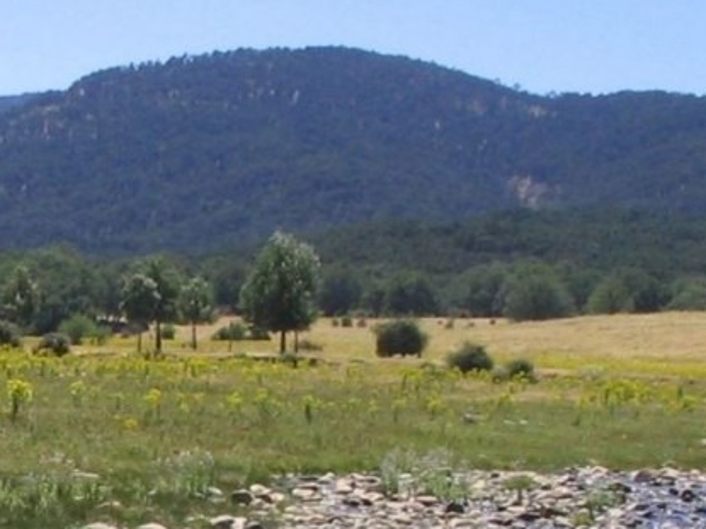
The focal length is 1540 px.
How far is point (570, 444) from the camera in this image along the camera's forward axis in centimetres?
3751

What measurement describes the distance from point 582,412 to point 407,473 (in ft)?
49.9

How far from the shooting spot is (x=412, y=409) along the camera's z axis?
142ft

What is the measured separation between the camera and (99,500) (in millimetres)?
24811

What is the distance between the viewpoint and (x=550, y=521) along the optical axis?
88.7 ft

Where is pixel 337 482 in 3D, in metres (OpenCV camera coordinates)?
(-0.30, 4.17, 29.46)

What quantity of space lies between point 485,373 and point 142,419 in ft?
97.4

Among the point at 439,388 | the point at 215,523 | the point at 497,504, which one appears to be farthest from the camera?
the point at 439,388

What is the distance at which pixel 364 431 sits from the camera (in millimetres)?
36779

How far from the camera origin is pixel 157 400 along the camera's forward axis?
37479 millimetres

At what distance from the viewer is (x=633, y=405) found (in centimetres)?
4886

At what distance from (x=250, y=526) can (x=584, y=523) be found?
6554 mm

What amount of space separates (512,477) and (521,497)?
2640 millimetres

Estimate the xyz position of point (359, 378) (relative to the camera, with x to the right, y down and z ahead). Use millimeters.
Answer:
(249, 4309, 58231)

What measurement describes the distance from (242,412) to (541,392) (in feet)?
62.0

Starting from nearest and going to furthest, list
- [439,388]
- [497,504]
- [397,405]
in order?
[497,504] < [397,405] < [439,388]

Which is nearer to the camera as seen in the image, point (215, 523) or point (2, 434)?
point (215, 523)

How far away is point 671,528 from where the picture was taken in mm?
26719

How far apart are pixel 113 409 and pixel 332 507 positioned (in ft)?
39.4

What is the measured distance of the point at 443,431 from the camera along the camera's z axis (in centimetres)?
3759

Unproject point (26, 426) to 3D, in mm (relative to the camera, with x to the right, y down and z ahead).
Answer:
(-6900, 3421, 32144)

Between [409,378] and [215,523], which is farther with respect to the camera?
[409,378]

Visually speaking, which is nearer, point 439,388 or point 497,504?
point 497,504
